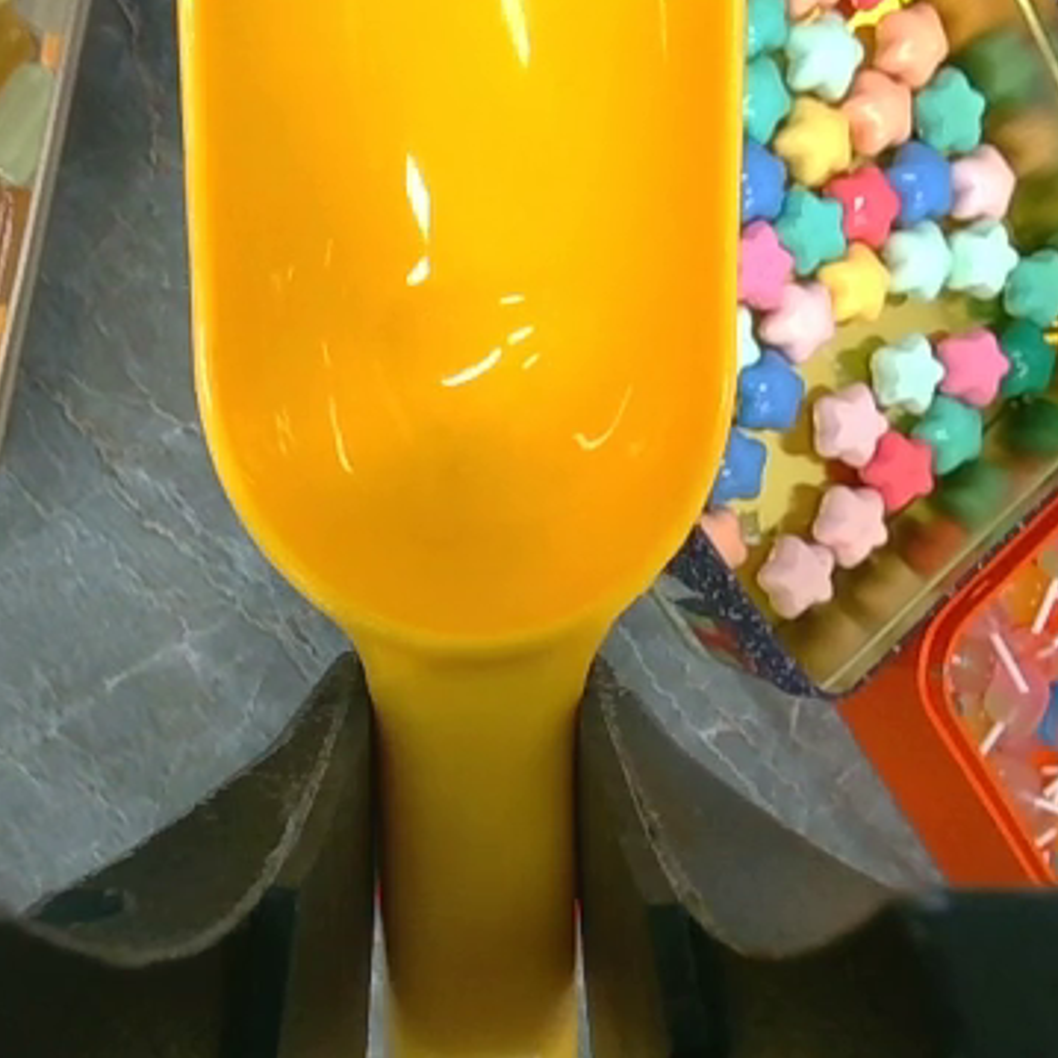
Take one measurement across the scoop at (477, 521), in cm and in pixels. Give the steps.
Actual size ≈ 4.9 cm
Opposite edges: (243, 521), (694, 521)
Size in pixels = 694 - 243 = 451 px
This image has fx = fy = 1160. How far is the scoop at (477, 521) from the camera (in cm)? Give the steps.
Depth = focal length * actual size / size in pixels = 1160 * 4.9 / 451 = 12.6 cm
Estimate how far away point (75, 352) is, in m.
0.27
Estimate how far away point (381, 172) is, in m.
0.13
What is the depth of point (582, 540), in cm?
12.4
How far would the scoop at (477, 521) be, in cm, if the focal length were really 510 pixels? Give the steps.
Depth = focal length * actual size / size in pixels = 510 * 4.9 / 451 = 5.5 cm
